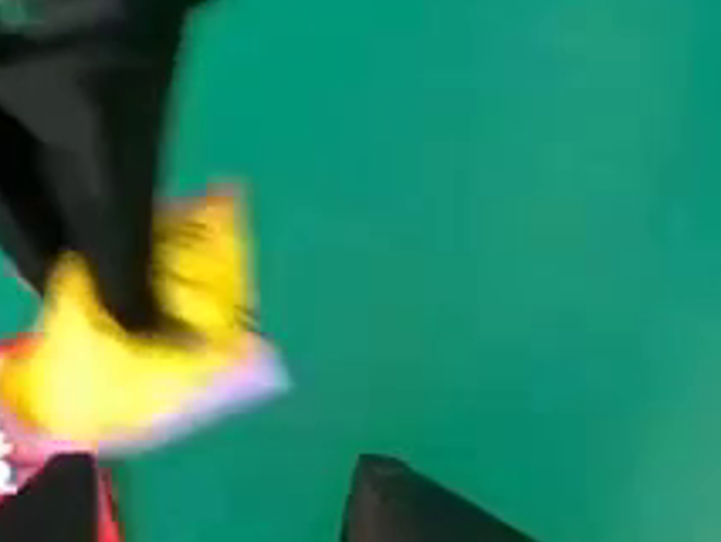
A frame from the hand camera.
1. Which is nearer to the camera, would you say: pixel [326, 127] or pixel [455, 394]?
pixel [455, 394]
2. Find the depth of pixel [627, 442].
30.9 cm
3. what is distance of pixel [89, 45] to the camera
20.3 cm
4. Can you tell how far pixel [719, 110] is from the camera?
36.4 cm
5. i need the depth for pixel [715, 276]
33.1 cm
